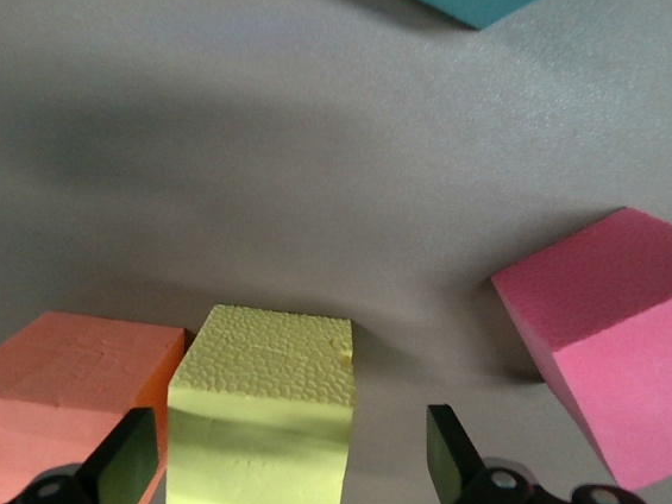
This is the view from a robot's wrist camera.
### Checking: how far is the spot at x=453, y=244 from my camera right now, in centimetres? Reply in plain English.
The spot at x=453, y=244 lies at roughly 18.5 cm from the camera.

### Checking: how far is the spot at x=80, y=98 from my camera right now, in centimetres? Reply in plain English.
The spot at x=80, y=98 lies at roughly 17.0 cm from the camera.

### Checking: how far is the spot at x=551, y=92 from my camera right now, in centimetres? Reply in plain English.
The spot at x=551, y=92 lies at roughly 16.7 cm from the camera.

